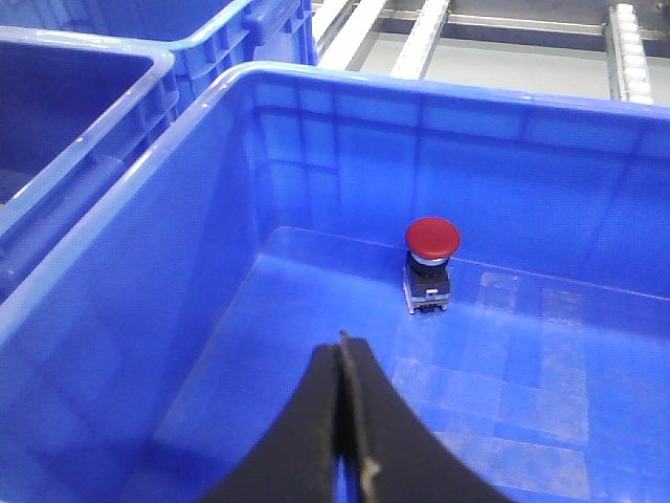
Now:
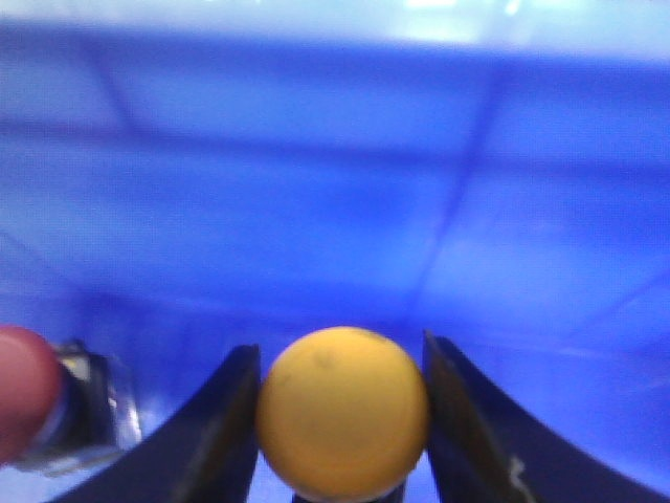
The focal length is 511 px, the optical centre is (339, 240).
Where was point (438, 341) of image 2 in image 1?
on the gripper
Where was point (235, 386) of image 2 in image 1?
on the gripper
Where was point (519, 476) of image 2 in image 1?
on the gripper
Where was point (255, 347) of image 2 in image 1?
on the gripper
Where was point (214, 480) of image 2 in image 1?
on the gripper
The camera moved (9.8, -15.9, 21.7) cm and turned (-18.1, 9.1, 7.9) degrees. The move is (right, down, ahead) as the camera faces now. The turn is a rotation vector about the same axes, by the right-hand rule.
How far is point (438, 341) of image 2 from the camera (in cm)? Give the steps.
In image 1: it moves with the camera, so can't triangulate
Depth by eye ≈ 11.2 cm
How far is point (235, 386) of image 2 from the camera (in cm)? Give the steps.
In image 1: it moves with the camera, so can't triangulate
Depth by eye ≈ 9.4 cm
